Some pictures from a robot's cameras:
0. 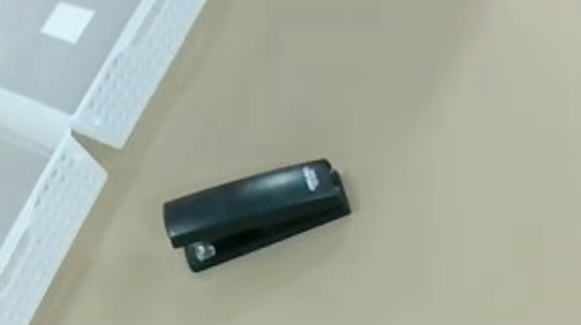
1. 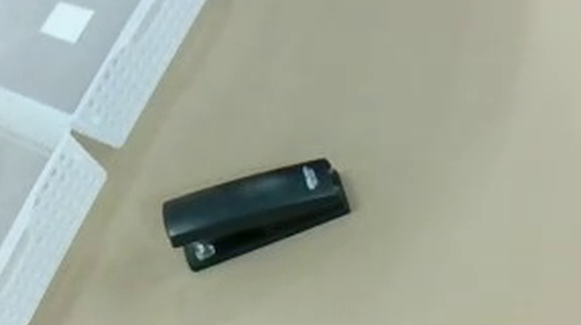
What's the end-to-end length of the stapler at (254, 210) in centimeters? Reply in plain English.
My estimate is 11.6 centimeters.
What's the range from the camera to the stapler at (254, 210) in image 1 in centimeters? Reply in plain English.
Close to 46.4 centimeters.
